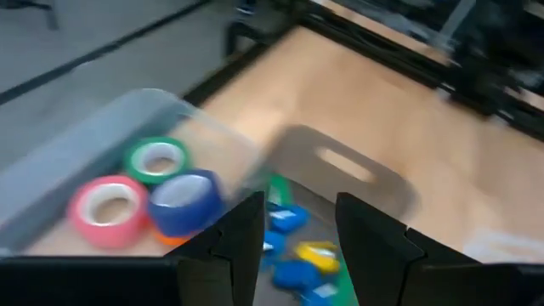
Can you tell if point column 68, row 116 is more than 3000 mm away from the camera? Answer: No.
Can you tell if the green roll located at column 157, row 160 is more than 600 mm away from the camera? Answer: No.
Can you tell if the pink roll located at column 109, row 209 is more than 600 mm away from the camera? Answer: No.
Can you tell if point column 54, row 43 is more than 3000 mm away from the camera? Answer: No.
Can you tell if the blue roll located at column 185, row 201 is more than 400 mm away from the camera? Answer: No.
